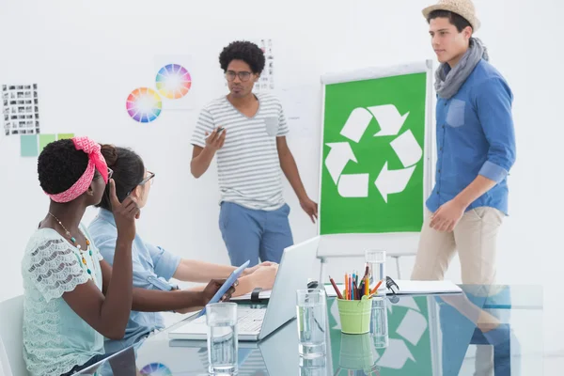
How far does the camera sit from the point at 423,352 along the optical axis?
1342mm

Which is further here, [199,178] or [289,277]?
[199,178]

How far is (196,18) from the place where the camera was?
3.84 meters

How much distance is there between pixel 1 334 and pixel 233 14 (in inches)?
104

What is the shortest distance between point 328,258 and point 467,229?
3.90 ft

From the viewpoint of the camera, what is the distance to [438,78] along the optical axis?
114 inches

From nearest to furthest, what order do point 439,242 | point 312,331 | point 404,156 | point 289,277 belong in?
point 312,331, point 289,277, point 439,242, point 404,156

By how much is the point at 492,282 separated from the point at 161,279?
133 centimetres

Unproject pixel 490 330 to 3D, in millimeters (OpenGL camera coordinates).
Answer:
(455, -311, -1503)

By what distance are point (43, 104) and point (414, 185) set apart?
2.16 metres

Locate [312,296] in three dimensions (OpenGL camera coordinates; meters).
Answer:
(0.06, -0.21, -1.35)

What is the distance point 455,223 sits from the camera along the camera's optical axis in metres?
2.64

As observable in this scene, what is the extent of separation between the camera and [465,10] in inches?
108

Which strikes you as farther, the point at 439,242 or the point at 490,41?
the point at 490,41

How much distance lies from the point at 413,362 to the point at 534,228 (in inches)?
99.2

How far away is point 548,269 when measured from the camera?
3561mm

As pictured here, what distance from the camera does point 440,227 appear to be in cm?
267

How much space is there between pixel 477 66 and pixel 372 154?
89 cm

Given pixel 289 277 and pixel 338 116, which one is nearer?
pixel 289 277

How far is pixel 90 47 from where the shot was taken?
3947mm

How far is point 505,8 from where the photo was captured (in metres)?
3.55

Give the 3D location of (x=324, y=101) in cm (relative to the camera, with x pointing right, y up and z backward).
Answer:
(22, 46, -361)

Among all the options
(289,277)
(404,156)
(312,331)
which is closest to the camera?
(312,331)
